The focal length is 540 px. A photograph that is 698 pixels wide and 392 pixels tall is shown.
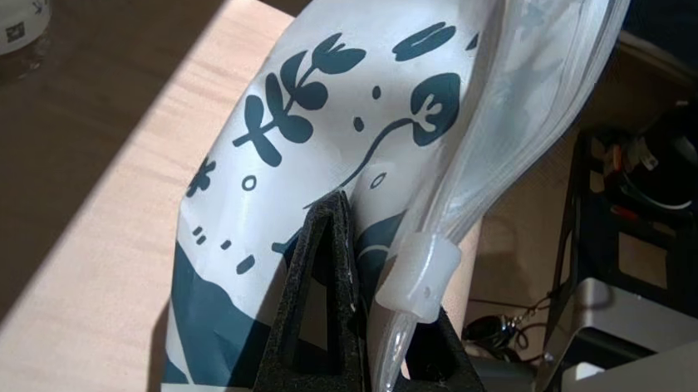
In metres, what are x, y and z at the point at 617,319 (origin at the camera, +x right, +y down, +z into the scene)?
(0.243, 0.113, 0.504)

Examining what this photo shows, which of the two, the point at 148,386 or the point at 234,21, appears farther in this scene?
the point at 234,21

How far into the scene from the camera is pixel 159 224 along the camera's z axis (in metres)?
0.25

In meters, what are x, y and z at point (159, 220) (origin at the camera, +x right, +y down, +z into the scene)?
(-0.092, 0.012, 0.254)

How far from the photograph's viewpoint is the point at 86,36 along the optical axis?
296 mm

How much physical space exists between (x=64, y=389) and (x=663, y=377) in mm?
372

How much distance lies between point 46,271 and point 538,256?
504mm

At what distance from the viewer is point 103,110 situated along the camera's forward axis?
0.900ft

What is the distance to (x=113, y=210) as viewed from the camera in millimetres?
248

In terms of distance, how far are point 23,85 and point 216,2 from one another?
13.2 centimetres

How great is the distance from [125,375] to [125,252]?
2.25 inches

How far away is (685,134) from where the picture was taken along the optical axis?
0.55 metres

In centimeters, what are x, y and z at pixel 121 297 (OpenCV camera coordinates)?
(-10.0, 4.5, 22.8)

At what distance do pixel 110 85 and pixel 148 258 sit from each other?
0.10 meters

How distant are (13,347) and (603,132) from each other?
0.64m

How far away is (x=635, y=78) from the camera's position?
1.40 m

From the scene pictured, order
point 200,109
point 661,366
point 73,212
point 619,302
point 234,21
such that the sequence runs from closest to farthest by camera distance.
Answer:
point 73,212, point 200,109, point 234,21, point 661,366, point 619,302

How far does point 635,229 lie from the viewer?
591 millimetres

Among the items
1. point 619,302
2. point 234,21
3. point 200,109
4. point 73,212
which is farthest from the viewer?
point 619,302

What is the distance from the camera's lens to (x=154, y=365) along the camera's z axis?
218 mm

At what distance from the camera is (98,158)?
26.0 cm

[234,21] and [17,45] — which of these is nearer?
[17,45]

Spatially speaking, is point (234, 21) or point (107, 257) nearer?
point (107, 257)
